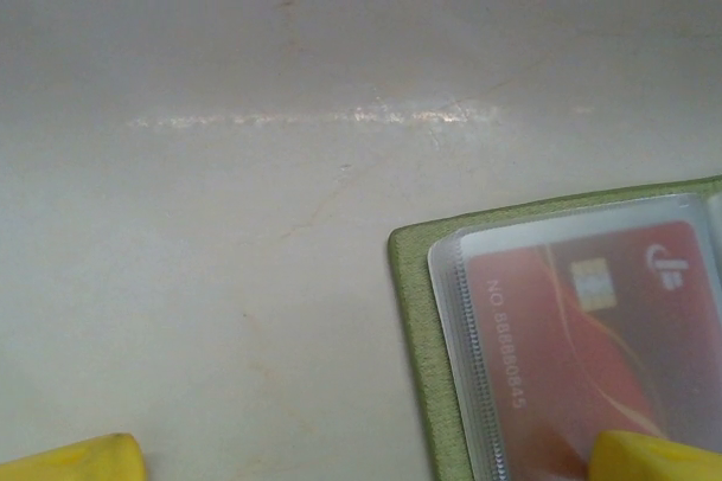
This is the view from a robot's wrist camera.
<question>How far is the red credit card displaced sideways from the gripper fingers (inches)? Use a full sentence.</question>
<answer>For the fingers to line up with the red credit card, the hand should shift 2in right.</answer>
